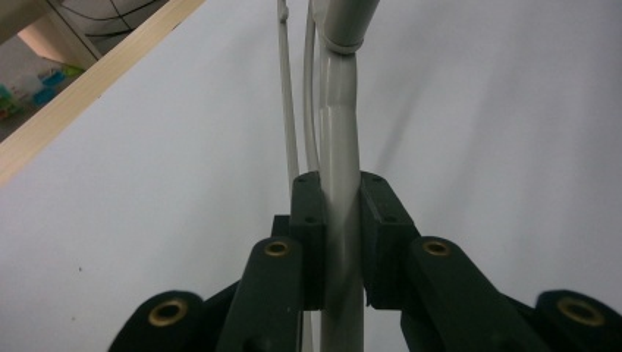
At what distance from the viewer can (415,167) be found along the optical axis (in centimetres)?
22.6

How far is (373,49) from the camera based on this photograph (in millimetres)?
300

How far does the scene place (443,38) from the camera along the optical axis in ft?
0.957

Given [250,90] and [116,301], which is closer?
[116,301]

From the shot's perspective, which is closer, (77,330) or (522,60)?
(77,330)

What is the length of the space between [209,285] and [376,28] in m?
0.276

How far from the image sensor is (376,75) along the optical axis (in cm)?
28.1

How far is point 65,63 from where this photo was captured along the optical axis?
1.539 meters

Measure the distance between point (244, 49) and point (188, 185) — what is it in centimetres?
16.6

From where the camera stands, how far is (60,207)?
0.257 m

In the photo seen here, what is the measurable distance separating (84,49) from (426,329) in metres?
1.735

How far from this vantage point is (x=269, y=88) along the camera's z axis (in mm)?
294

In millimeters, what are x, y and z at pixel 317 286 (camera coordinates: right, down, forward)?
(2, 27, 78)

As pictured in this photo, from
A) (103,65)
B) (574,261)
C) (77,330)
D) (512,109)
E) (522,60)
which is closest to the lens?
(574,261)

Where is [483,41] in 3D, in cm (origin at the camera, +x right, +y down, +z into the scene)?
(15.3, -12.0, 28.1)

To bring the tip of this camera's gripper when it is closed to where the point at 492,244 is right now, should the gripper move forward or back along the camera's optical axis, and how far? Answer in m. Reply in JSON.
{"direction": "forward", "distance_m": 0.076}

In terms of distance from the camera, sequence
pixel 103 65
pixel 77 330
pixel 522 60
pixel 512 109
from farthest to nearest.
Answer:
pixel 103 65, pixel 522 60, pixel 512 109, pixel 77 330

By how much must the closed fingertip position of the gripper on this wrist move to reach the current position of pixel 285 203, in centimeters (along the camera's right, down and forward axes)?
(-2.8, 1.2, 11.3)

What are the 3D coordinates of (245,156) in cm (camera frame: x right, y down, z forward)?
(-5.2, -1.6, 25.5)

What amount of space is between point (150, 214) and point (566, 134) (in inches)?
12.06

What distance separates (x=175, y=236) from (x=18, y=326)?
11.1cm

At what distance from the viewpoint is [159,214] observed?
238mm

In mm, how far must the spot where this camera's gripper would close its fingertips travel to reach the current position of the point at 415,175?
126

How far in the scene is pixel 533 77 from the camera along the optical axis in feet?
0.825

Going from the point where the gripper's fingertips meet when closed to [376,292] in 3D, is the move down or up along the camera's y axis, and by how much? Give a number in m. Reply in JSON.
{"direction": "down", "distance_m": 0.021}

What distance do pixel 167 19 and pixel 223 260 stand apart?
0.368 meters
